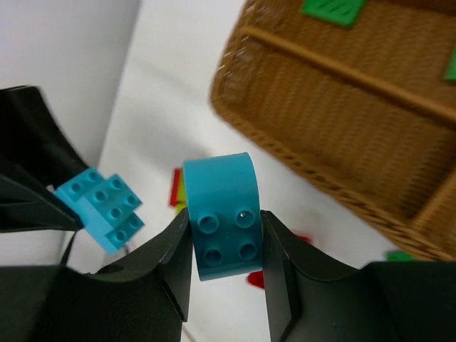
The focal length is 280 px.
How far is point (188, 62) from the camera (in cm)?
47.2
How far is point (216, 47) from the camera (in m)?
0.432
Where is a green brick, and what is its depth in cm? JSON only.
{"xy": [340, 12], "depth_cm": 29.6}
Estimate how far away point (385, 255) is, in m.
0.280
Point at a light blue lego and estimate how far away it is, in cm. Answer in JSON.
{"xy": [221, 183], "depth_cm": 12.5}
